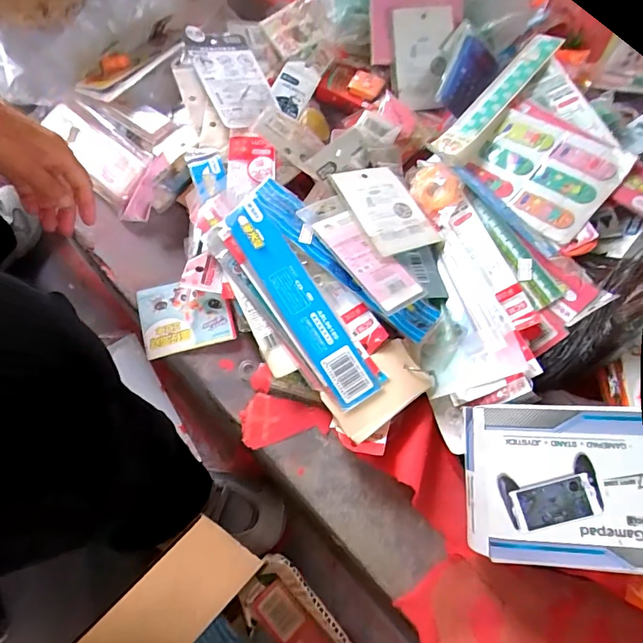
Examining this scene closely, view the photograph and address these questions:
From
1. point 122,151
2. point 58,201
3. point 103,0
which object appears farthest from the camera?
point 103,0

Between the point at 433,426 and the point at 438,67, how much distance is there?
0.498 meters

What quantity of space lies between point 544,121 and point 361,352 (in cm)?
35.3

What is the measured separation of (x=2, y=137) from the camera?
0.323 metres

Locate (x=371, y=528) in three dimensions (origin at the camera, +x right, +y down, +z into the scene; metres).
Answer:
(0.043, 0.177, 0.366)

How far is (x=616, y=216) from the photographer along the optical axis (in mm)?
436

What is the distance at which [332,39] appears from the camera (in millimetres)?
608

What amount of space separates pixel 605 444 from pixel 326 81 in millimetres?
565

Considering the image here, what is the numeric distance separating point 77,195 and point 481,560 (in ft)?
1.582

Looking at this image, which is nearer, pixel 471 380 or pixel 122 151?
pixel 471 380

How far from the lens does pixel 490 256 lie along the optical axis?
44.1 cm

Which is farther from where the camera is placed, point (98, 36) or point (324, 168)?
point (98, 36)

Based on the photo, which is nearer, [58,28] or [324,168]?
[324,168]

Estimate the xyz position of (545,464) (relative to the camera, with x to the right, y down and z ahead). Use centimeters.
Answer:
(17.1, 10.9, 32.8)

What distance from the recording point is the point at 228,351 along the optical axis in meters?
0.428

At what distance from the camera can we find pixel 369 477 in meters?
0.385

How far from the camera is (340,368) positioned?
39.1cm

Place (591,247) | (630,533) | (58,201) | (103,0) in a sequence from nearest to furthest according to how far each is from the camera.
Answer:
1. (630,533)
2. (58,201)
3. (591,247)
4. (103,0)

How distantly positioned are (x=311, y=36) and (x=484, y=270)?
39.8 centimetres

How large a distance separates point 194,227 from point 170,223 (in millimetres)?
62

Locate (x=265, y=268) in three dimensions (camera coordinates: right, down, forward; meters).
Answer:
(-0.055, -0.051, 0.414)

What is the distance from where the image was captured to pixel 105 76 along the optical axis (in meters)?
0.529

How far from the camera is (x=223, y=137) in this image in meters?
0.481
